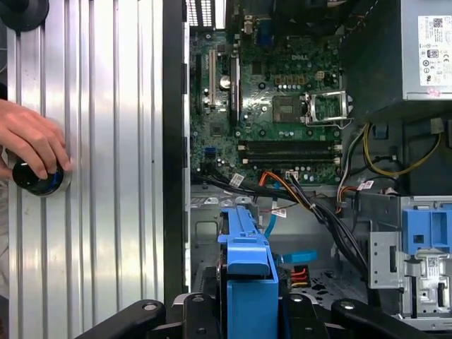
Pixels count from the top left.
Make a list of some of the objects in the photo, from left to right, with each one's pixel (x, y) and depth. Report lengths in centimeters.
black cable bundle: [210, 175], 40.3 cm
green computer motherboard: [248, 104], 44.3 cm
black cable bundle: [344, 239], 34.2 cm
black cable bundle: [376, 159], 45.0 cm
metal power supply unit: [396, 54], 31.4 cm

